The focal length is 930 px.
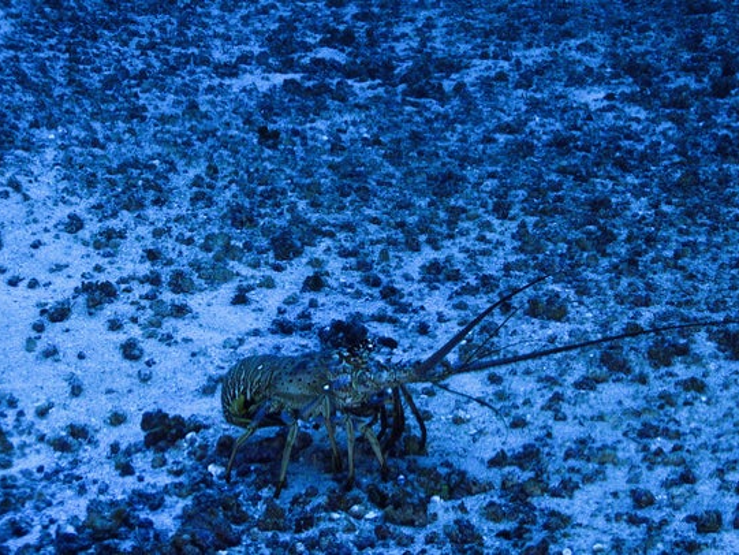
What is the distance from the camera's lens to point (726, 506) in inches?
163

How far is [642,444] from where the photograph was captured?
4.58 m

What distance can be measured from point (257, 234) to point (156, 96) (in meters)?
2.02

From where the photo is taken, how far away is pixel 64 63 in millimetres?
8042

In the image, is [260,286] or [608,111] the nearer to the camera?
[260,286]

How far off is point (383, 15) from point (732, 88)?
344cm

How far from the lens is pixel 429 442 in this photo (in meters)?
4.77

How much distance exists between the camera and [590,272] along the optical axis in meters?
6.05

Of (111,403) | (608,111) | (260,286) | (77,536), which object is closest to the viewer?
(77,536)

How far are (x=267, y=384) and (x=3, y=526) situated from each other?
4.45 ft

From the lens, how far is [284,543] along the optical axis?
4.13 metres

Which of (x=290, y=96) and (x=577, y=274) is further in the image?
(x=290, y=96)

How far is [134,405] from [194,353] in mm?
527

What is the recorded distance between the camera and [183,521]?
4294 millimetres

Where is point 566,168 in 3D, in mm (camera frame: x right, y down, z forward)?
(1513, -835, 7120)

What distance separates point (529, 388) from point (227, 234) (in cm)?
251

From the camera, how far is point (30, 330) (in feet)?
18.2

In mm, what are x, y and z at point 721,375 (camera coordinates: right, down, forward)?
(1898, 526, 4966)

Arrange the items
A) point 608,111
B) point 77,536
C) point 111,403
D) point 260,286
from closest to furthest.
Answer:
1. point 77,536
2. point 111,403
3. point 260,286
4. point 608,111

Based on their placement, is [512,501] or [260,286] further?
[260,286]

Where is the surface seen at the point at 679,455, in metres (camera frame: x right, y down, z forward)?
(1.50, 0.86, 4.46)

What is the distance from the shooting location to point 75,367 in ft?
17.5

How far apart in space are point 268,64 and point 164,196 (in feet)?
7.17
